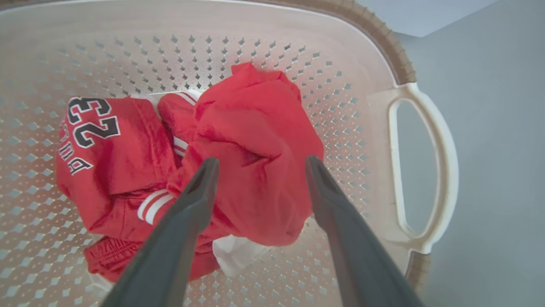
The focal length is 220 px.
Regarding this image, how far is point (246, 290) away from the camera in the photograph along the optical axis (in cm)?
21.1

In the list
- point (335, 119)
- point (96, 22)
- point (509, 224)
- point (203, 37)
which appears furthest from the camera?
point (509, 224)

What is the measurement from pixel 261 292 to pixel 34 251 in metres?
0.191

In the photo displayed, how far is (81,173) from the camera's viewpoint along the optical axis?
163mm

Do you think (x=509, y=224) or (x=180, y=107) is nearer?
(x=180, y=107)

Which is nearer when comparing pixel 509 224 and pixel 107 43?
pixel 107 43

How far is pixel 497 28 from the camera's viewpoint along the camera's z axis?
1.234 ft

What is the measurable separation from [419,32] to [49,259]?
1.544 feet

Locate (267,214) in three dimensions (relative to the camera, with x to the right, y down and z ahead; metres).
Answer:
(-0.004, 0.039, 0.144)

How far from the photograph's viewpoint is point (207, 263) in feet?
0.758

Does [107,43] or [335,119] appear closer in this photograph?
[107,43]

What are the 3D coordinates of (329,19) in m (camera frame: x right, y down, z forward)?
(0.039, -0.091, 0.151)

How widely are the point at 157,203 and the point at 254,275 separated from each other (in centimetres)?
12.3

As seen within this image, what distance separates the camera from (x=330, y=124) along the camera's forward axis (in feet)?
0.774

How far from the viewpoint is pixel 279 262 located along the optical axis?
0.238 meters

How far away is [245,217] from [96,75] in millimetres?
174

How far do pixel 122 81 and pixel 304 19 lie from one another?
0.171 meters

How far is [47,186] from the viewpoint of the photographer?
17.9 centimetres

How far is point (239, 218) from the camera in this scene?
5.67 inches

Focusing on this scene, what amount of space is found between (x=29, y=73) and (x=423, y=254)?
0.301 metres

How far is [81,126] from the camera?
0.158 metres

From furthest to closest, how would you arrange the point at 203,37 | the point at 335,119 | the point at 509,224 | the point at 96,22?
the point at 509,224, the point at 335,119, the point at 203,37, the point at 96,22

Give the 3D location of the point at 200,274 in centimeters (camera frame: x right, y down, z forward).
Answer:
(-7.3, 12.3, 22.5)
